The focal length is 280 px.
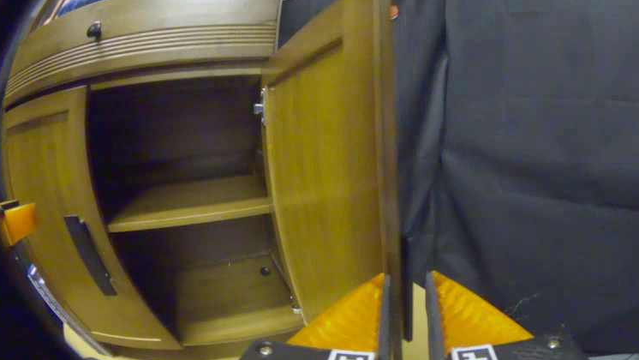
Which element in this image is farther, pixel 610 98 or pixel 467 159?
pixel 467 159

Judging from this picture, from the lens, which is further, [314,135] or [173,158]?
[173,158]

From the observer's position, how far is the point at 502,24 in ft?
2.069

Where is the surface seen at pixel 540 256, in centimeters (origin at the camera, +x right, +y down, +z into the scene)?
(65.3, 29.3, 60.7)

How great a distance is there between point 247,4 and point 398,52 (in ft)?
2.323

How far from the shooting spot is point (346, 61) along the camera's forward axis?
0.128m

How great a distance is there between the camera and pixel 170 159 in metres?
0.587

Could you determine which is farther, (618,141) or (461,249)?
(461,249)

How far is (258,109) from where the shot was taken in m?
0.338

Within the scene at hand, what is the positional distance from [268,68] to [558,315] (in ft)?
3.488

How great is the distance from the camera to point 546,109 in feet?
1.829

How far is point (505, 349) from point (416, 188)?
977 millimetres

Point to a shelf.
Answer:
(194, 200)

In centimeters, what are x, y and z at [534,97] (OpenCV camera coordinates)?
(61.7, -27.9, 58.3)

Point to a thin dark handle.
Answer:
(406,288)

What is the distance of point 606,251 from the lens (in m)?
0.407

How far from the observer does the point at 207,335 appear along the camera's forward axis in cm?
39.8

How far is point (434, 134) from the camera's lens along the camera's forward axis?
0.936 m

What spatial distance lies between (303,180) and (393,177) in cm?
11.5
